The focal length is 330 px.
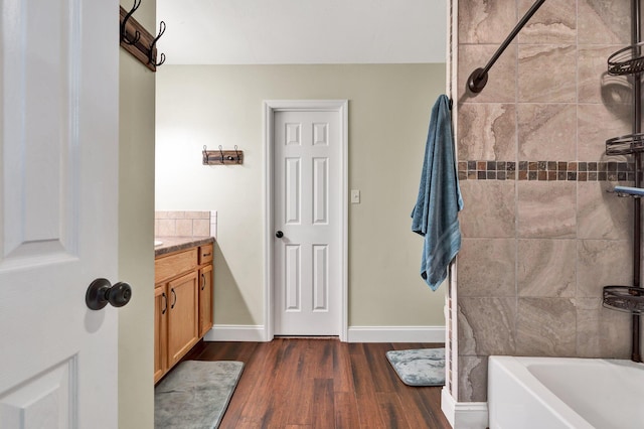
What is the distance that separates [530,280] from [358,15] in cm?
194

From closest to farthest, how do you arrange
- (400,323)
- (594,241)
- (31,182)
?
1. (31,182)
2. (594,241)
3. (400,323)

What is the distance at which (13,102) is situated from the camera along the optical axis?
1.72 ft

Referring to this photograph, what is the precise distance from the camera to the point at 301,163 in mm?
2953

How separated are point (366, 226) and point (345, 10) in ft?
5.32

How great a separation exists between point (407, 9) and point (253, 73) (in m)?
1.37

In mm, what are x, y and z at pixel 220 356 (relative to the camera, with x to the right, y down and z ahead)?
(-785, 1105, 2564)

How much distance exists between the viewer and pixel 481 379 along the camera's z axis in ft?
5.31

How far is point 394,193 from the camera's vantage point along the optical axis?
288 cm

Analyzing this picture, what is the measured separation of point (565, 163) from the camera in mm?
1613

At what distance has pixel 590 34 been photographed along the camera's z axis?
1.61 metres

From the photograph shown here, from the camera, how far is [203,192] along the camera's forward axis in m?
2.91

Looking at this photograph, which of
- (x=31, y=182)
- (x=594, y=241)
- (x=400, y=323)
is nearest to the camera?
(x=31, y=182)

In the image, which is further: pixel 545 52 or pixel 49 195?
pixel 545 52

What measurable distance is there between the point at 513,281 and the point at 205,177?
244cm

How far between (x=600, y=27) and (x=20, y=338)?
2.40 m

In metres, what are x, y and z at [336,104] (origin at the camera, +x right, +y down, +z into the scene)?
(0.13, -0.96, 2.88)

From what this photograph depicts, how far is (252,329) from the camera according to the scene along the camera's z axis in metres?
2.87

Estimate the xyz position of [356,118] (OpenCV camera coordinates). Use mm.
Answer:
(303, -838, 2883)

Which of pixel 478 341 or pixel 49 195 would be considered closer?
pixel 49 195

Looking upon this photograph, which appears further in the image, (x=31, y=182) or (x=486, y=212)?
(x=486, y=212)

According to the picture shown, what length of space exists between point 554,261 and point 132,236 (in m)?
1.84

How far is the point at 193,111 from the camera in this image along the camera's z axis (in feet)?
9.53
